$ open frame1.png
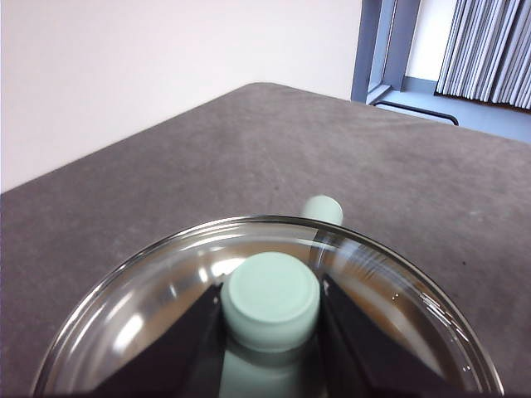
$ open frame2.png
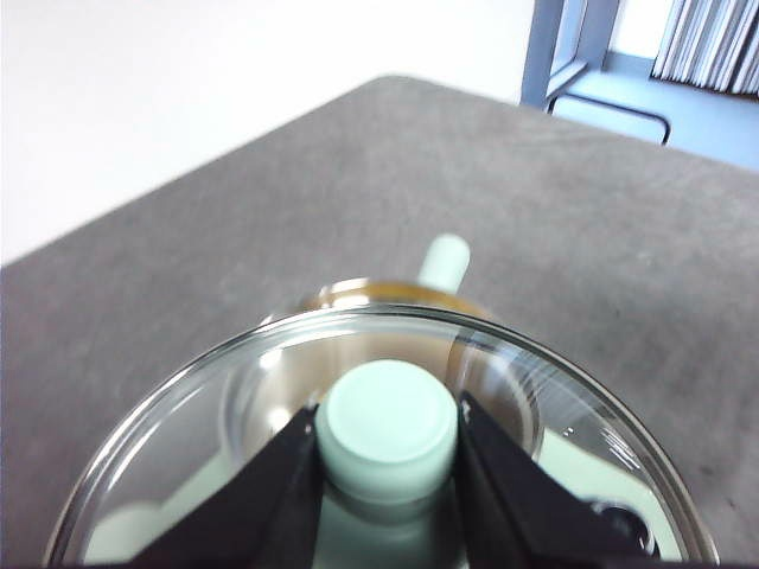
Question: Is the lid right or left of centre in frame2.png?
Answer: Left.

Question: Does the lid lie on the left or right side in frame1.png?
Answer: Left.

